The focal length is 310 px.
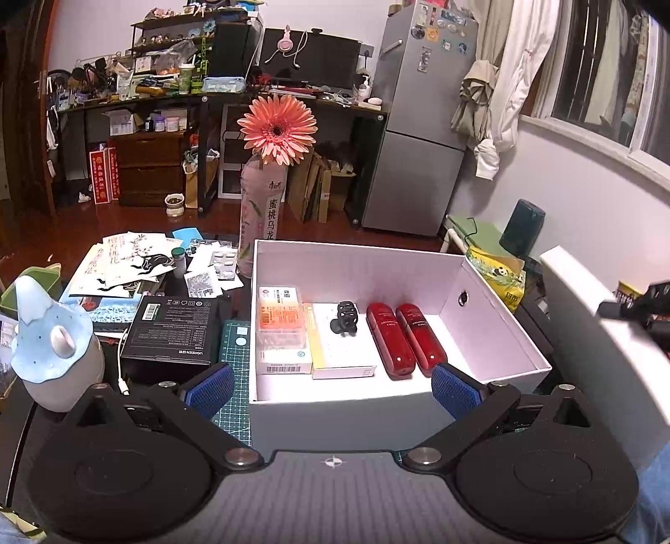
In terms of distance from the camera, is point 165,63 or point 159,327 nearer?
point 159,327

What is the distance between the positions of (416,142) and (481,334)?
1.426 m

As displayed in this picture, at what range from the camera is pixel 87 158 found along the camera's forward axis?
1.602 m

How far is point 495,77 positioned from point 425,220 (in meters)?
0.960

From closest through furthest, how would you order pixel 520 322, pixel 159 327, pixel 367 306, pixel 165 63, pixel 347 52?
pixel 159 327, pixel 367 306, pixel 520 322, pixel 165 63, pixel 347 52

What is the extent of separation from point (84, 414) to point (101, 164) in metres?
2.149

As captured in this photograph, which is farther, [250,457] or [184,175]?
[184,175]

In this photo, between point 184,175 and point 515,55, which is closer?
point 515,55

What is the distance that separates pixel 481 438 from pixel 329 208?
1898mm

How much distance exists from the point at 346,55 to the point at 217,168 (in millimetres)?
1076

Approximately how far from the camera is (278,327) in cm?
32.3

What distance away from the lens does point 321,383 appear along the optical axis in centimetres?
33.3

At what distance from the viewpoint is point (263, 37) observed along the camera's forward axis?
4.427 ft

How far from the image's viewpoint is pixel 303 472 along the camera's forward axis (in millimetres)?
55

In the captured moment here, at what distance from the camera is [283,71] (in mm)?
1494

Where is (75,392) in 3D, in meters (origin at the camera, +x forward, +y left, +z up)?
(0.209, 0.247, -0.096)

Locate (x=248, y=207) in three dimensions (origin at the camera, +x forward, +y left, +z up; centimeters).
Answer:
(40.2, 11.7, 11.6)

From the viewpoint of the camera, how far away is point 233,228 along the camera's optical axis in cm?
161.9

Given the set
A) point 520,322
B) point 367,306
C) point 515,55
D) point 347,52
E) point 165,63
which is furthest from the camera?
point 347,52

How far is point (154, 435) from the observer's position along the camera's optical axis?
2.33 inches

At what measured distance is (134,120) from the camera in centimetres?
132.9

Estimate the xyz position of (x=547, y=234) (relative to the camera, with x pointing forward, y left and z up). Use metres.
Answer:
(1.082, -0.903, 0.247)

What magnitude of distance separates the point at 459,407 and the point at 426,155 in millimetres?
1689
